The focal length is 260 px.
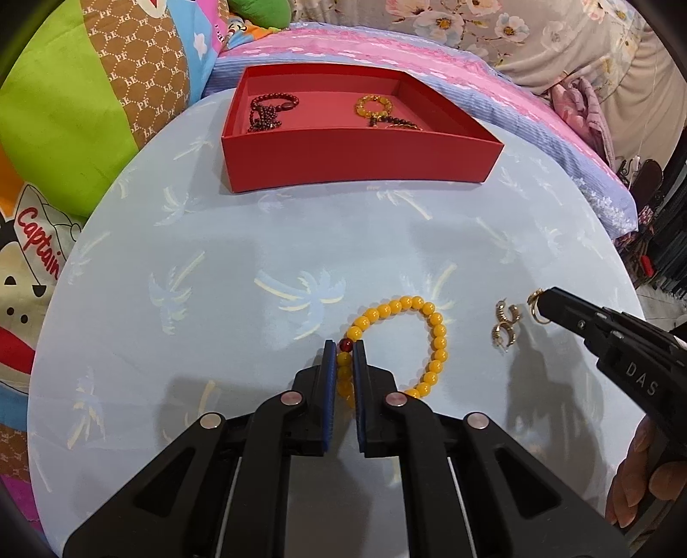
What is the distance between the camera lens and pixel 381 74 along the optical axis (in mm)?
311

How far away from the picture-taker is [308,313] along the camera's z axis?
140 millimetres

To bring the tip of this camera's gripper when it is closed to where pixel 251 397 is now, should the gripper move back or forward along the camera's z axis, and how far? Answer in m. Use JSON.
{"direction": "back", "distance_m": 0.018}

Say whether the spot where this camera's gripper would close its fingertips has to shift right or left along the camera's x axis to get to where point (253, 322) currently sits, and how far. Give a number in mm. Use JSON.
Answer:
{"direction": "left", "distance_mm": 48}

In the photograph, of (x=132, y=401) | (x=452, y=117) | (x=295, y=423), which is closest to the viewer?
(x=295, y=423)

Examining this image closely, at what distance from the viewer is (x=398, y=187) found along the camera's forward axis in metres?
0.206

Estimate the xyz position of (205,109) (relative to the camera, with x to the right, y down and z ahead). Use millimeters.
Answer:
(-186, -229, 268)

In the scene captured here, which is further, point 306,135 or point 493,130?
point 493,130

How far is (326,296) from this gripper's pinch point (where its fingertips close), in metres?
0.031

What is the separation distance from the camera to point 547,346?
0.478 feet

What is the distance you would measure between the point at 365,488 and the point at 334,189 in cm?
19.5

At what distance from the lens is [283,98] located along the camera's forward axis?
0.964 ft

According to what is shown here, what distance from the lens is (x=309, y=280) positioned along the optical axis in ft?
0.495

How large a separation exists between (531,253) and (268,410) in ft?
0.768

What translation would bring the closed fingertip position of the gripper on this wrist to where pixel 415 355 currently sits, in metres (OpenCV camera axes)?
(0.039, 0.007, 0.004)

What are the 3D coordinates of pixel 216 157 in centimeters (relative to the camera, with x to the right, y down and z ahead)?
(-11.7, -11.1, 20.5)

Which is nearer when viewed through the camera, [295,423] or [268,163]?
[295,423]

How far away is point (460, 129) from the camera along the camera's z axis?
0.792ft

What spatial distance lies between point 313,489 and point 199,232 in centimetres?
16.7

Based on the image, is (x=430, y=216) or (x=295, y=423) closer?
(x=295, y=423)

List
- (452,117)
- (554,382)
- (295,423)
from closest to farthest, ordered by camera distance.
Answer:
1. (295,423)
2. (554,382)
3. (452,117)

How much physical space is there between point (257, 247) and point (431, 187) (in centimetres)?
15.5

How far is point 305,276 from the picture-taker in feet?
0.499

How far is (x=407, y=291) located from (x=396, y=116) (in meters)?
0.263

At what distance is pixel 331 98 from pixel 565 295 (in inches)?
13.94

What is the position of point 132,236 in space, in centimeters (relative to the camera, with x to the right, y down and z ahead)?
(-15.8, -3.2, 14.9)

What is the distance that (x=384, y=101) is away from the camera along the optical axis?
314mm
